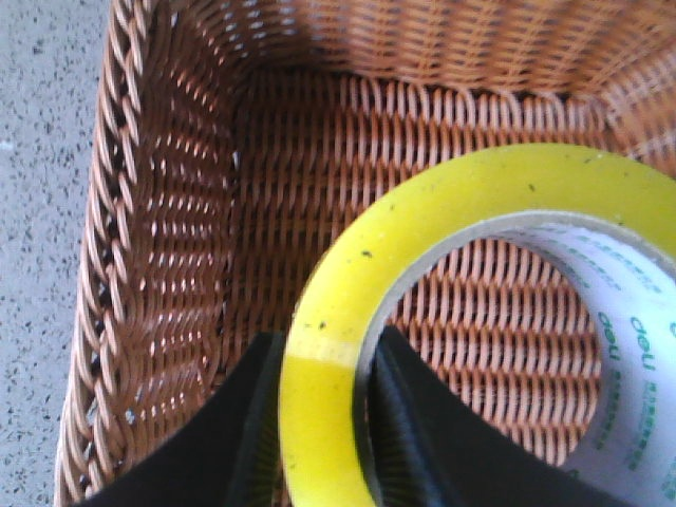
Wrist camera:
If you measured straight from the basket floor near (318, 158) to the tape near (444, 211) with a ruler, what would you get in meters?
Approx. 0.142 metres

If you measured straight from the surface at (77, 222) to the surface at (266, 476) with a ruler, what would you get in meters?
Approx. 0.180 metres

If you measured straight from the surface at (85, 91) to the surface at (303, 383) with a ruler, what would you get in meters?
Approx. 0.198 metres

